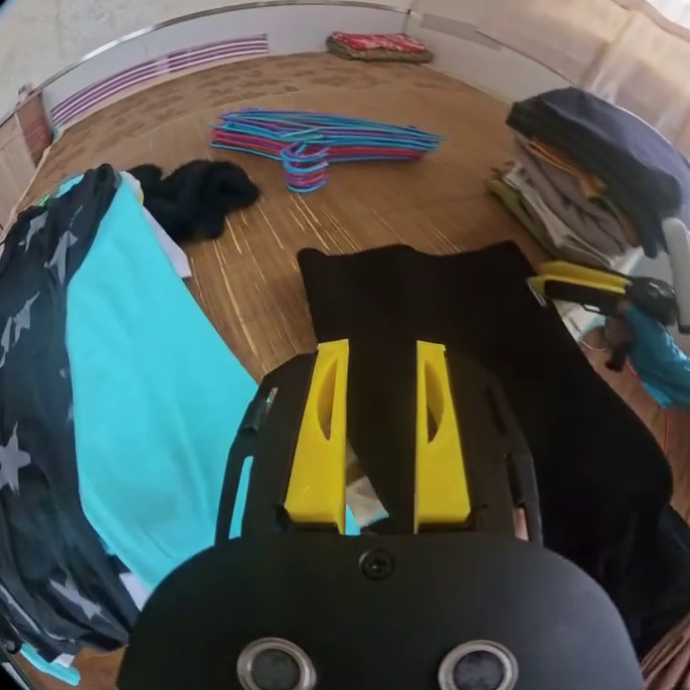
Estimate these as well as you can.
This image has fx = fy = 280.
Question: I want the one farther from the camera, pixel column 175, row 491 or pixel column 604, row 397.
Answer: pixel column 604, row 397

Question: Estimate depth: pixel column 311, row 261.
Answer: approx. 34.2 cm

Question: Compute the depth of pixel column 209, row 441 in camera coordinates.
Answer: approx. 24.3 cm

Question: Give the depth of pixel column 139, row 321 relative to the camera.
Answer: approx. 25.0 cm

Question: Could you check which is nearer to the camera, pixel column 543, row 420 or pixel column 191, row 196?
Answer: pixel column 543, row 420

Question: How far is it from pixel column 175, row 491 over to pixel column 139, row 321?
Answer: approx. 16.6 cm

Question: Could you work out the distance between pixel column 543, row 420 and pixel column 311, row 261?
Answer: approx. 33.6 cm

